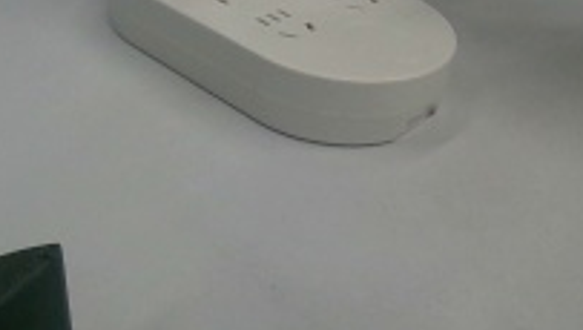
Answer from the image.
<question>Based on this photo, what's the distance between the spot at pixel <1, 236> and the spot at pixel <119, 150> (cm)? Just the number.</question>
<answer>5.5</answer>
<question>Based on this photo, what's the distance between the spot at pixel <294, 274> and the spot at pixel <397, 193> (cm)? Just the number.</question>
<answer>5.8</answer>
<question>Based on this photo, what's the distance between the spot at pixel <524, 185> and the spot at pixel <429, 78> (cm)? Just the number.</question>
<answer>5.6</answer>
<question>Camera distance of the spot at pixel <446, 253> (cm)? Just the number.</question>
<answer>20.9</answer>
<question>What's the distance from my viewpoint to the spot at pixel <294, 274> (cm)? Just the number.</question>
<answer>19.7</answer>
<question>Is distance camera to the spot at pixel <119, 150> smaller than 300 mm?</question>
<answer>Yes.</answer>
